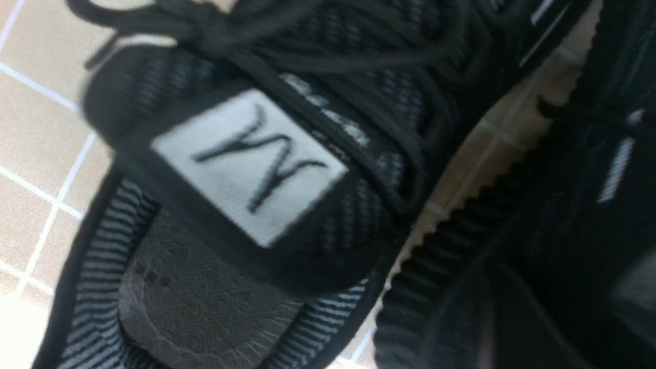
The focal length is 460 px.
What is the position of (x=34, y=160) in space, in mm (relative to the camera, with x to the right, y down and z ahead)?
(-113, -11, 179)

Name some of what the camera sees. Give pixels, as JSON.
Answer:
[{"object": "white-labelled tongue", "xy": [245, 163]}]

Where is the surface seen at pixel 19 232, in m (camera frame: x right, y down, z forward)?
(-0.122, 0.018, 0.184)

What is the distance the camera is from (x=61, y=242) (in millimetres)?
184

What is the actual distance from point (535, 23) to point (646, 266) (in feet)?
0.302

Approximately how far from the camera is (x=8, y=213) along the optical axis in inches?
7.19

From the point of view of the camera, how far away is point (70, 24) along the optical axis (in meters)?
0.171

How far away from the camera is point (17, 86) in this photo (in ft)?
0.574

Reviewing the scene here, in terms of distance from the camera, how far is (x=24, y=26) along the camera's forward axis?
17.1 cm

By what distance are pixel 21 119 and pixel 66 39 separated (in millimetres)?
35

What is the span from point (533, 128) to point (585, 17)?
4.1 cm

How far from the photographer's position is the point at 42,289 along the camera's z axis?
18.7 centimetres

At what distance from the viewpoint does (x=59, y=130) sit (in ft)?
0.580

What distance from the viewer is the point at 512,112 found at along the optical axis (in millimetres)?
168

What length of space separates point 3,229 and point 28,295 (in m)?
0.028
